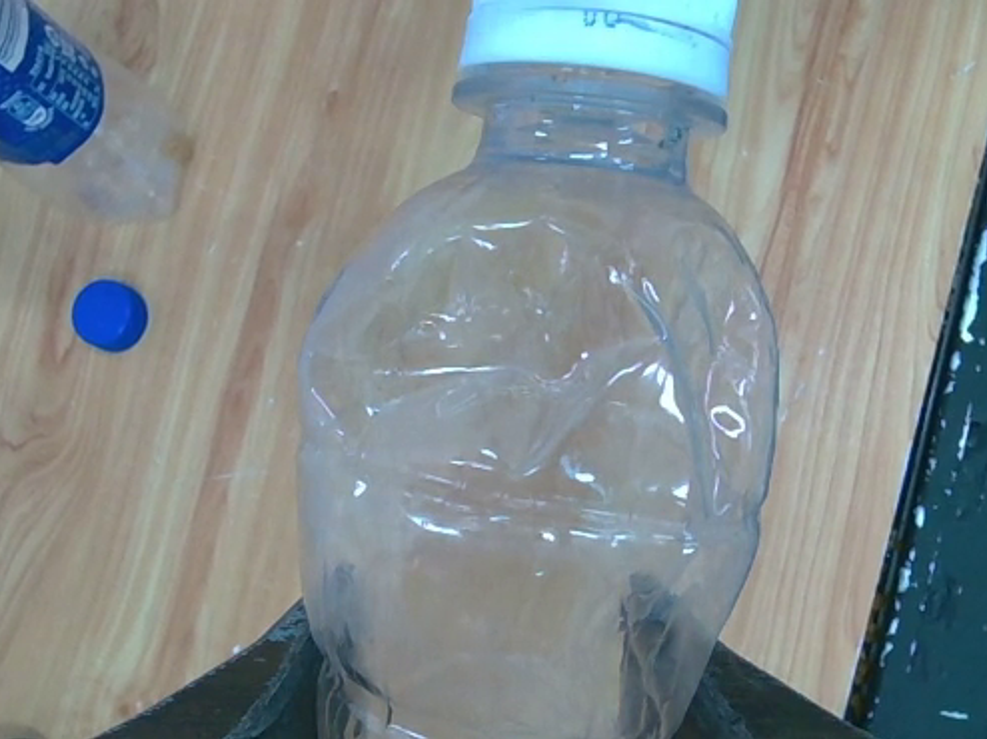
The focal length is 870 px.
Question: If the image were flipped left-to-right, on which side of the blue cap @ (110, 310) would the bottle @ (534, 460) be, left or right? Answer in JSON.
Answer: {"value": "left"}

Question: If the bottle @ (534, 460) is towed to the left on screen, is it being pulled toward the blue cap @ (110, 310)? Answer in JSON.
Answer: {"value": "yes"}

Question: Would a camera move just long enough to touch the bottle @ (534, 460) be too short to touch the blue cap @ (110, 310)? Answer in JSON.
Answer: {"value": "yes"}

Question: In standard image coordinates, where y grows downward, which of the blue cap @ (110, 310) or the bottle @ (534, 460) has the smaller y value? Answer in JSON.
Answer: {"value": "the blue cap"}

